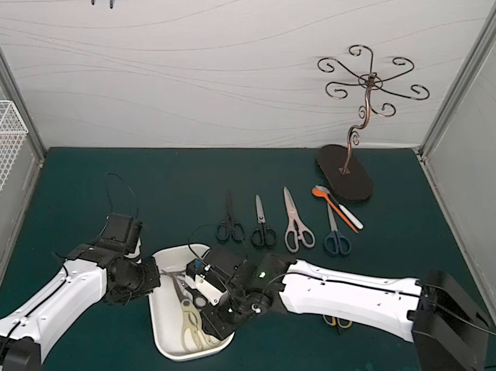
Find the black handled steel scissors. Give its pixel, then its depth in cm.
(264, 235), 103.8 cm
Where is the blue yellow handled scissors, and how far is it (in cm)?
(335, 242), 102.6 cm
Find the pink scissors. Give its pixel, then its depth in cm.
(298, 234), 104.3 cm
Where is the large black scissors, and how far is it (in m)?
(232, 228), 1.060 m
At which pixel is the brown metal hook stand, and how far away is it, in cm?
(345, 169), 116.0 cm
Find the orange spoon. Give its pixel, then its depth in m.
(316, 192), 1.140 m
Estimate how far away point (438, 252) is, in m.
1.030
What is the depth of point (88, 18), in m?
0.938
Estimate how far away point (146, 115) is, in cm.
116.3
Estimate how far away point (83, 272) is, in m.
0.589
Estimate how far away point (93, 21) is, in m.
0.958
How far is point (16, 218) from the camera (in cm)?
114.3
